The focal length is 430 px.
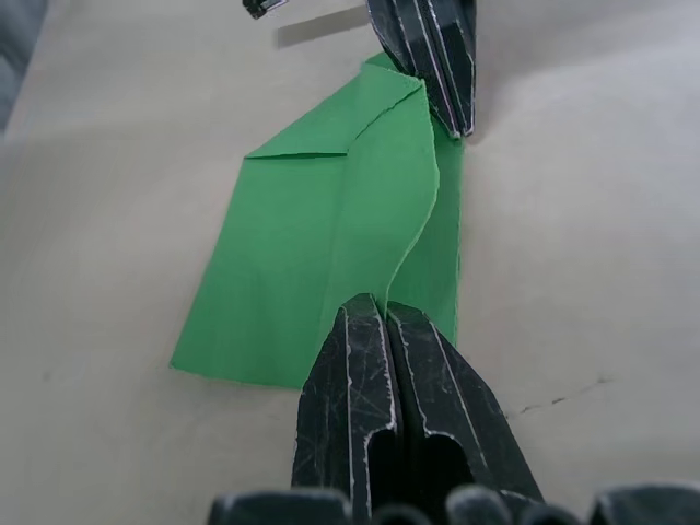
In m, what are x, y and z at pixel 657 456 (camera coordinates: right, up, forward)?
(0.061, -0.039, 0.085)

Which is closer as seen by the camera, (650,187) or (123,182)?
(650,187)

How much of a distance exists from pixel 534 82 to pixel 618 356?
0.288 ft

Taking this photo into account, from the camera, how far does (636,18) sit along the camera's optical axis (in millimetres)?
139

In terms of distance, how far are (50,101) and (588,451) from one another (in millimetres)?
231

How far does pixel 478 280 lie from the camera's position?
0.360 feet

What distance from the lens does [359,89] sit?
0.485ft

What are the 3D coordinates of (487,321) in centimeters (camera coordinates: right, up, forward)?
(3.3, -1.5, 10.5)

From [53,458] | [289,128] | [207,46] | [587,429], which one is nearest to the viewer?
[587,429]

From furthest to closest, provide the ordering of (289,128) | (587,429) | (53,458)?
1. (289,128)
2. (53,458)
3. (587,429)

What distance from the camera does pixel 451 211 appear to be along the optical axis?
12.0cm

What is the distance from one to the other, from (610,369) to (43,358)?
0.151 metres

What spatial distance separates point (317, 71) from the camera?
0.161 meters

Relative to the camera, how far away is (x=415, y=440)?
0.192ft

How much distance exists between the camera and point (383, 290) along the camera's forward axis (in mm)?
109

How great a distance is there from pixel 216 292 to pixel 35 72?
16.1 cm

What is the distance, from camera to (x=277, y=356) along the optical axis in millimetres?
112

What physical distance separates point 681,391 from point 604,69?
9.7 cm

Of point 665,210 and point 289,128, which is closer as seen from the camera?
point 665,210

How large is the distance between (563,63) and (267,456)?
0.144 meters

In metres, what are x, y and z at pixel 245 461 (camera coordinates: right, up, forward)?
(-0.025, -0.048, 0.101)

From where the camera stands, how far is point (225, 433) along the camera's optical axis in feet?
0.344

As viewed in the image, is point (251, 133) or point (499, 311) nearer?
point (499, 311)
